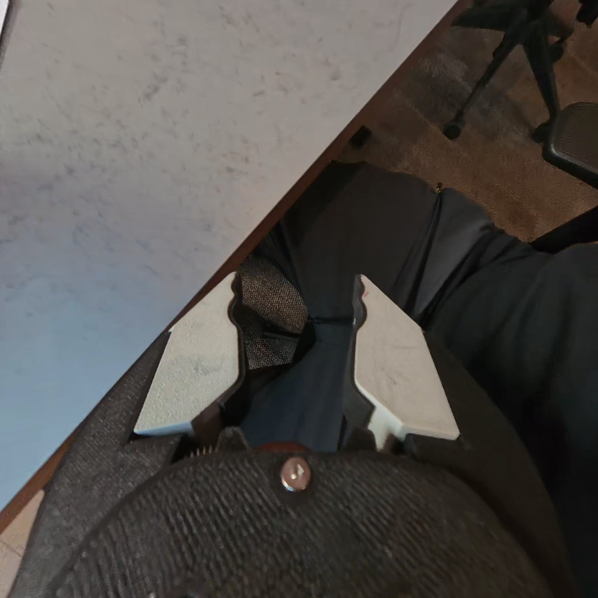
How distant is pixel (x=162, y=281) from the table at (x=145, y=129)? Around 10.0 cm, point to point.
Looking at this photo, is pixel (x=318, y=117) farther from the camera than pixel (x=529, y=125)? No
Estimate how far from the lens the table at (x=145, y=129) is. Estimated at 16.2 cm.
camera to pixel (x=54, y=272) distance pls It's about 14.6 cm away.
